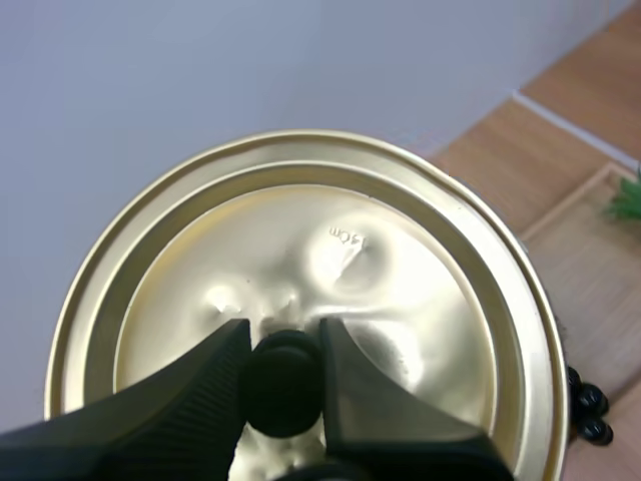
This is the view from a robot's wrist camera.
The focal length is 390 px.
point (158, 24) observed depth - 20.6 cm
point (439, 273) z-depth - 14.4 cm
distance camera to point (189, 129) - 25.7 cm
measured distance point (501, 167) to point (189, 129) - 38.8 cm
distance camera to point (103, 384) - 14.4 cm
